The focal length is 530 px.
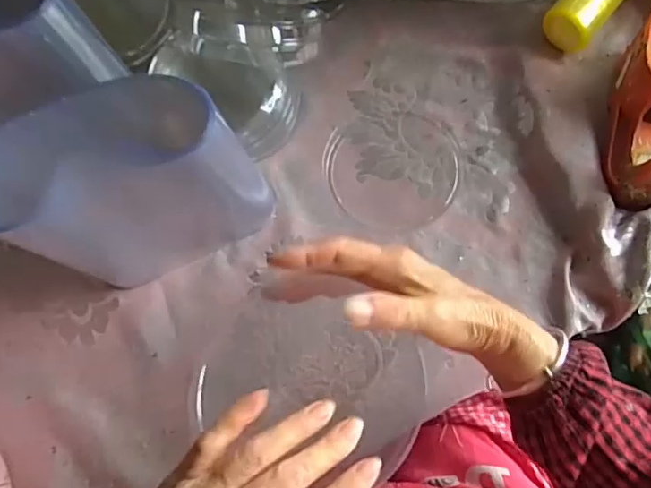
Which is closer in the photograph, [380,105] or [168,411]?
[168,411]

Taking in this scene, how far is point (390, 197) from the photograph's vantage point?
0.49 m

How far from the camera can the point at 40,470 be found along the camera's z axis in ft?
1.53

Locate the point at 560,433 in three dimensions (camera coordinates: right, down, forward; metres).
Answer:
(0.140, 0.113, 0.294)

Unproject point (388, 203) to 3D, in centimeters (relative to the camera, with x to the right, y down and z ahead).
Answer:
(6.2, -3.8, 48.5)

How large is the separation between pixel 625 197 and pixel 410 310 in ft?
0.89

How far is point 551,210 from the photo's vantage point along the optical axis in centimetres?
45.0

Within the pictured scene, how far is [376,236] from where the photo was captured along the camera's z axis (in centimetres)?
47.8

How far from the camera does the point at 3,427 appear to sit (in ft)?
1.57

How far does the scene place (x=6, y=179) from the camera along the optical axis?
0.36 metres

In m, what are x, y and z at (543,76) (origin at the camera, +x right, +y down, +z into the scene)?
(0.211, -0.162, 0.474)

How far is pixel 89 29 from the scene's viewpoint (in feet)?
1.47

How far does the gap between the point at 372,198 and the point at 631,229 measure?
0.23 metres

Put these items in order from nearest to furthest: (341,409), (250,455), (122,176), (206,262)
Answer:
(250,455) → (122,176) → (341,409) → (206,262)

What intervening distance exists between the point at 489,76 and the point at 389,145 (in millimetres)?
125

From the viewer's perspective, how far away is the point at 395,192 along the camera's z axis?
48.7 cm

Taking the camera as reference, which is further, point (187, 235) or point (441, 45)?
point (441, 45)

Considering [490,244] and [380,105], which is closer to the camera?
[490,244]

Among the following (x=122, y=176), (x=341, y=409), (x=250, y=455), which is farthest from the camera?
(x=341, y=409)

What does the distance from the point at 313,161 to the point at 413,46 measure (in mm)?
163

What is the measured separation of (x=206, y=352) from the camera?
471 mm

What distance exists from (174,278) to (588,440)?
1.181 feet

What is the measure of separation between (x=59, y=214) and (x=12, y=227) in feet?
0.08
